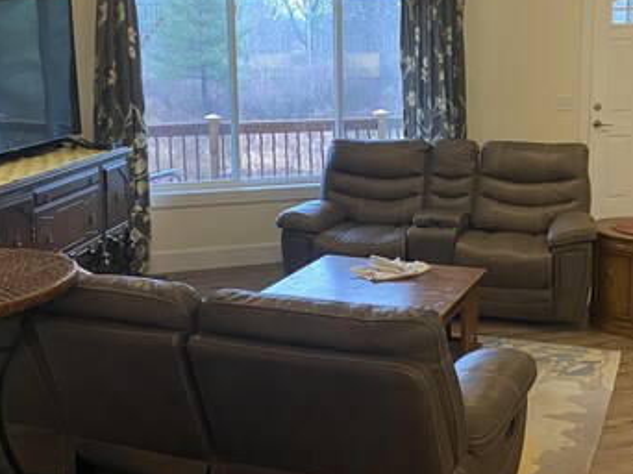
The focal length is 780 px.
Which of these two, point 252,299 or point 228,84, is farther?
point 228,84

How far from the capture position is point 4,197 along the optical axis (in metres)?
3.54

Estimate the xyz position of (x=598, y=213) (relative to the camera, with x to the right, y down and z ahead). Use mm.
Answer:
(2367, -187, 6339)

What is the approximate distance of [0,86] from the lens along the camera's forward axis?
4.04 meters

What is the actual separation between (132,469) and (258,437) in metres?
0.45

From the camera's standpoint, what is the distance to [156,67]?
5517 mm

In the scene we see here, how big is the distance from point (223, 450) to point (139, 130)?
3481 millimetres

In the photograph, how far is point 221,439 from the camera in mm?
2170

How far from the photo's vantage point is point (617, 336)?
4.11 m

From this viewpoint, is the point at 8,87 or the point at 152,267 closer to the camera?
the point at 8,87

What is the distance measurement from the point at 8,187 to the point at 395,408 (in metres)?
2.37

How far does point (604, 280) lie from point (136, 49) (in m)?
3.28

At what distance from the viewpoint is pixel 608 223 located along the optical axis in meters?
4.26

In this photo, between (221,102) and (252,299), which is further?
(221,102)

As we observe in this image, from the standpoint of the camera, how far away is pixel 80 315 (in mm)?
2169

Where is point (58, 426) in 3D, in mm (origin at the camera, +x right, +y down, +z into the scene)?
(-738, 543, 2425)

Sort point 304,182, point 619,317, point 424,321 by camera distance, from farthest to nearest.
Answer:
point 304,182 > point 619,317 > point 424,321

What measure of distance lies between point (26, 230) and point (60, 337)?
66.7 inches

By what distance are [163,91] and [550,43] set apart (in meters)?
2.99

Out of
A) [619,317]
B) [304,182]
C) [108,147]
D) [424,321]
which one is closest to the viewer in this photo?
[424,321]

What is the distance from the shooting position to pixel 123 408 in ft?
7.29

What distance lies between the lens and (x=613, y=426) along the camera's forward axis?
10.3 feet

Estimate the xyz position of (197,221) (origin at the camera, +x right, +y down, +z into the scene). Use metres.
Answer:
(-0.83, -0.12, 5.69)
